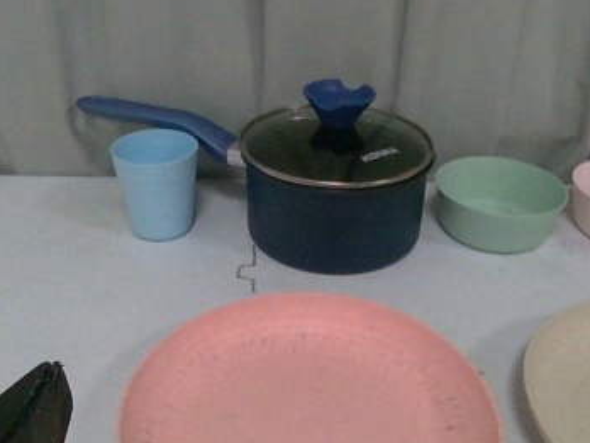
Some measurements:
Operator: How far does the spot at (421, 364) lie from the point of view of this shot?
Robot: Approximately 47.4 cm.
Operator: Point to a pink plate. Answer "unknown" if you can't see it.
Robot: (311, 435)
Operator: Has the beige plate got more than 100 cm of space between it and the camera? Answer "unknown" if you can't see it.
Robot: No.
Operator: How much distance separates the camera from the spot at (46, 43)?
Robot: Approximately 61.5 cm.
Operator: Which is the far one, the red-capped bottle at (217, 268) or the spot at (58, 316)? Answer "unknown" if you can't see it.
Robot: unknown
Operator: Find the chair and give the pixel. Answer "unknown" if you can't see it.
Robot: unknown
